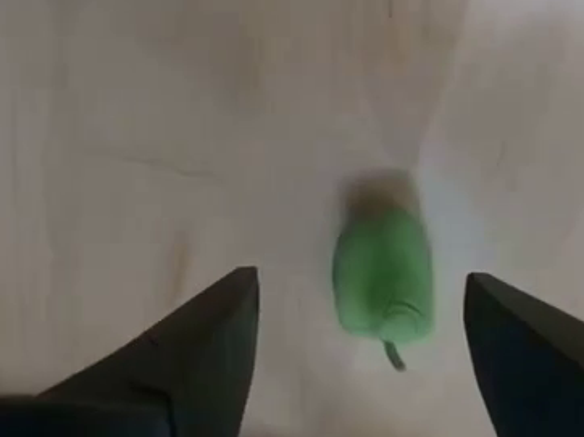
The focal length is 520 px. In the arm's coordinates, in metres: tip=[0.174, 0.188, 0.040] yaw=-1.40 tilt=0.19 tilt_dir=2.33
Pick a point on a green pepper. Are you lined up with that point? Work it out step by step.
Green pepper: at (383, 278)
Spot straight below the gripper: (380, 207)
Gap right in the picture ≈ 0.003 m
Gap up in the picture ≈ -0.012 m
Picture right, in the arm's axes = (cos(yaw), sin(yaw)) = (cos(-1.40), sin(-1.40)) = (0.170, -0.985)
Picture up, in the arm's axes = (-sin(yaw), cos(yaw)) = (0.985, 0.170)
Move = gap right × picture right + gap up × picture up = 0.003 × (0.170, -0.985) + (-0.012) × (0.985, 0.170) = (-0.011, -0.005) m
Goal = tip + move = (0.174, 0.188) + (-0.011, -0.005) = (0.163, 0.183) m
Length of the move = √((-0.011)² + (-0.005)²) = 0.012 m
Lined up (within 0.02 m)? 0.012 < 0.02, so yes
